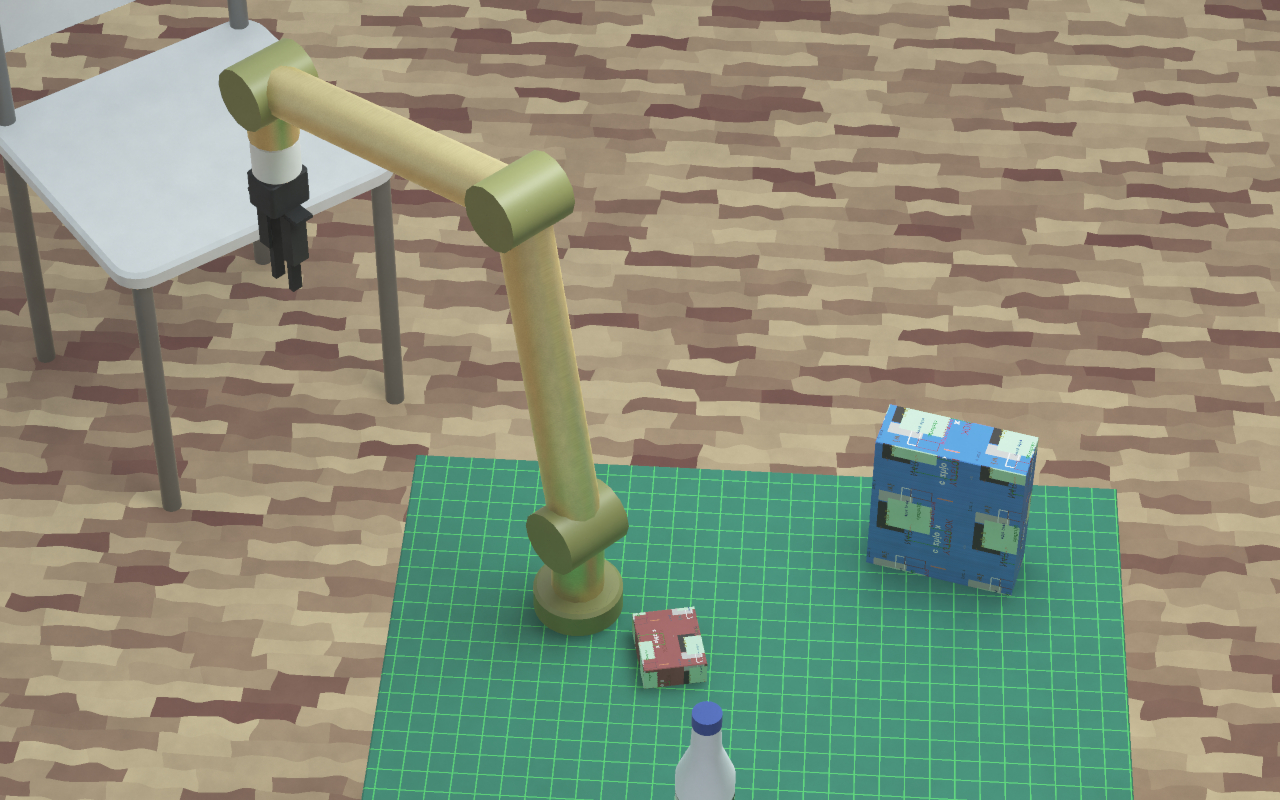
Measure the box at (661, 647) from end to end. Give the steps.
Real size ≈ 7.1 cm
Endpoints: (636, 651), (702, 643)
Size in the image = √((702 − 636)² + (651 − 643)²) = 66 px
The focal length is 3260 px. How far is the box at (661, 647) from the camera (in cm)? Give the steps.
Depth = focal length × real size / size in the image = 3260 × 7.1 / 66 = 350.7 cm
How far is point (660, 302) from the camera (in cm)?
500.6
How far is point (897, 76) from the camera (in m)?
5.403
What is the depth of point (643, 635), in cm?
351.2
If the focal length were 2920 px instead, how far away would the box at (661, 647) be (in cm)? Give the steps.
Depth = focal length × real size / size in the image = 2920 × 7.1 / 66 = 314.1 cm
